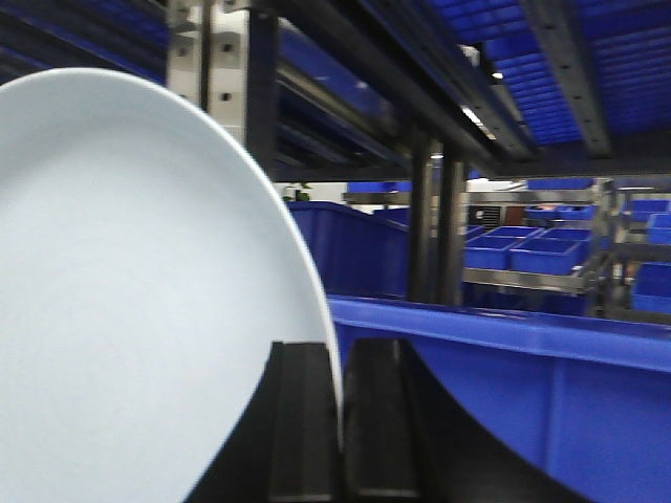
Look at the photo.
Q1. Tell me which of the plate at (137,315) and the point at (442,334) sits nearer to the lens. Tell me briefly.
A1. That would be the plate at (137,315).

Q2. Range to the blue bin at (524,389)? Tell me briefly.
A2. Maybe 28.6 centimeters.

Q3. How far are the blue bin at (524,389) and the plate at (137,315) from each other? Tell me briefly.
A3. They're about 21.9 centimeters apart.

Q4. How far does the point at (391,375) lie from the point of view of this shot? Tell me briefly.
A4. About 9.8 centimeters.

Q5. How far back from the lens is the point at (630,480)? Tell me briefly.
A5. Maybe 25.4 centimeters.

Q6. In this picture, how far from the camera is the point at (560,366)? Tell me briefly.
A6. It's about 27.3 centimeters away.

